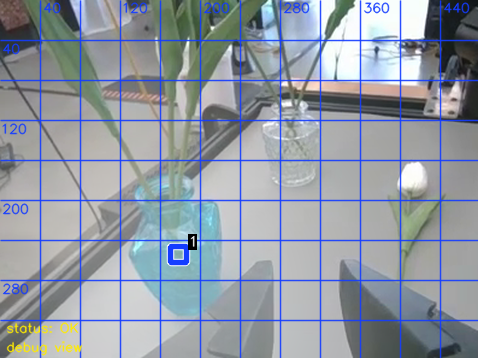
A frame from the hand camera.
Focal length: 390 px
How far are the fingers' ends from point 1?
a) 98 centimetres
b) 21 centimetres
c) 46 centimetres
b)
